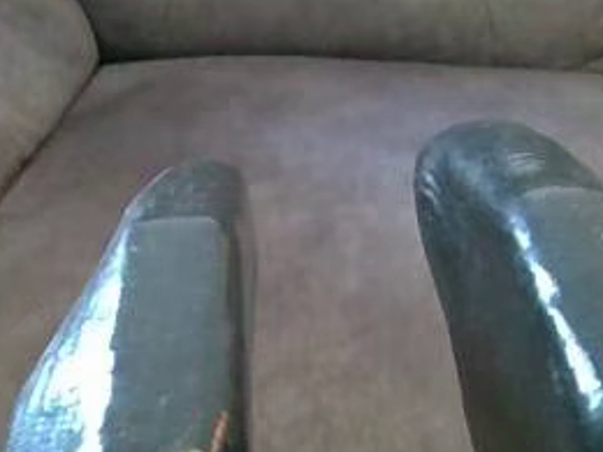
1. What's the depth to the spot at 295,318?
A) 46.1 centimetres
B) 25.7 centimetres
A
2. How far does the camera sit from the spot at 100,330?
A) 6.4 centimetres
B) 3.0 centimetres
A
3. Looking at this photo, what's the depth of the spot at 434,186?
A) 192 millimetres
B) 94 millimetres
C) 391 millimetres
B
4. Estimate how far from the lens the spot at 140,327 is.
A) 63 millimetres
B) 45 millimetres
A
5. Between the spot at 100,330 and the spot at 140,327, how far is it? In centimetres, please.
0.3 centimetres
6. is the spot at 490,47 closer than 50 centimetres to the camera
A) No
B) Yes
A
